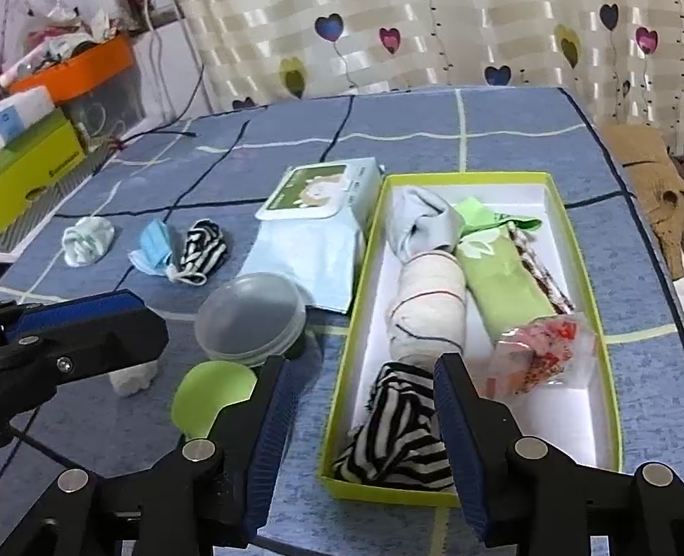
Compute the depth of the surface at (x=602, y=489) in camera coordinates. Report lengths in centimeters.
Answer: 6.6 centimeters
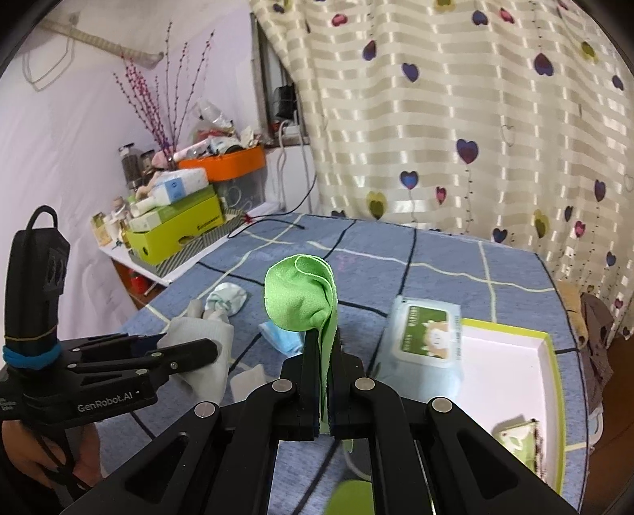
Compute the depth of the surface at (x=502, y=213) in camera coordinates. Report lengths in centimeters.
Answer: 50.3 centimeters
